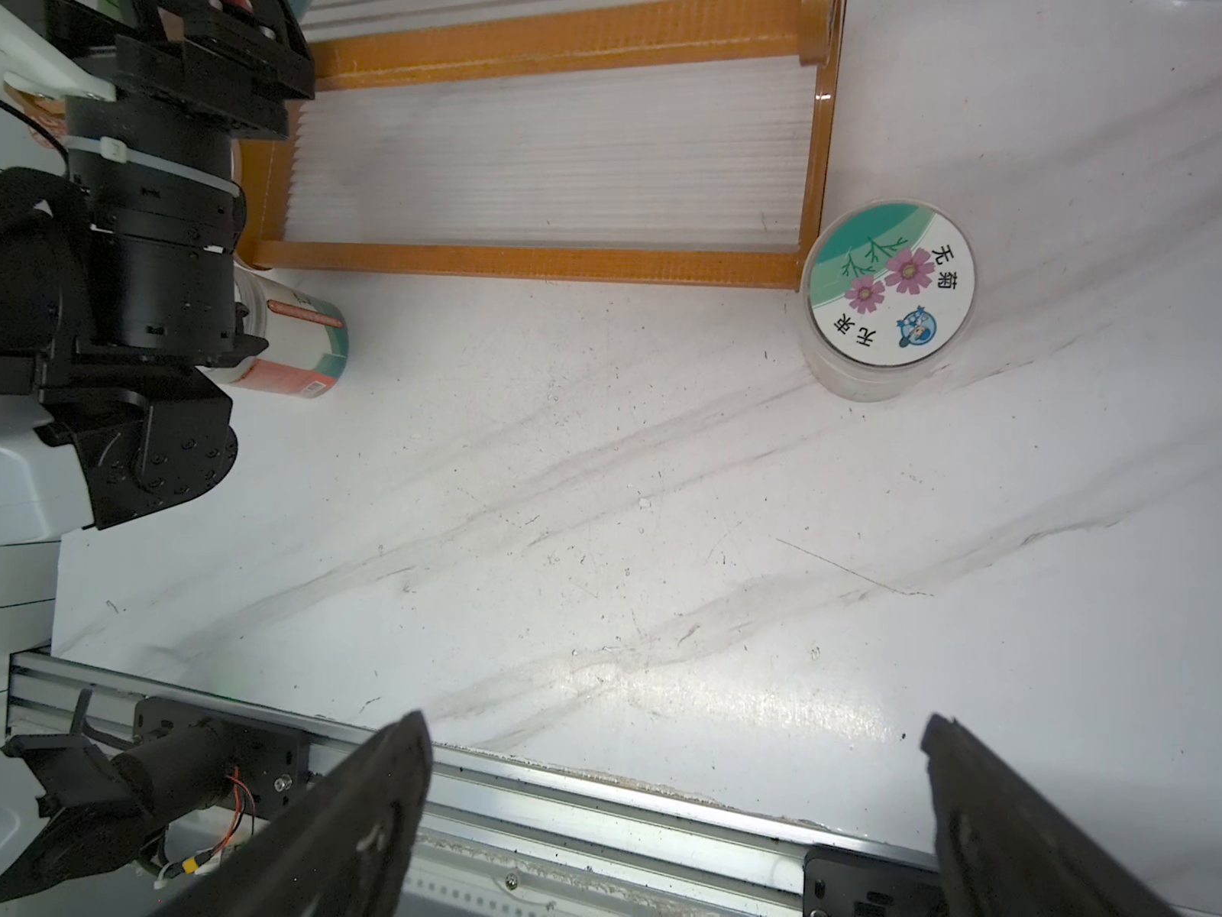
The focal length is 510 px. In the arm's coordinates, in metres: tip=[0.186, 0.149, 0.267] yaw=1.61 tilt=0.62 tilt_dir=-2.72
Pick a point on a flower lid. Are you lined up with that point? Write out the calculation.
Flower lid: pixel (889, 272)
Spot straight below the gripper: (772, 582)
Offset right in the picture ≈ 0.064 m
Offset up in the picture ≈ 0.154 m
Picture right, in the arm's axes = (cos(yaw), sin(yaw)) = (cos(1.61), sin(1.61)) = (-0.039, 0.999)
Picture up, in the arm's axes = (-sin(yaw), cos(yaw)) = (-0.999, -0.039)
Move = offset right × picture right + offset up × picture up = 0.064 × (-0.039, 0.999) + 0.154 × (-0.999, -0.039) = (-0.156, 0.058) m
Target = tip + move = (0.186, 0.149) + (-0.156, 0.058) = (0.030, 0.207) m
Length of the move = √((-0.156)² + 0.058²) = 0.166 m
Lined up (within 0.02 m)? 0.166 ≥ 0.02, so no
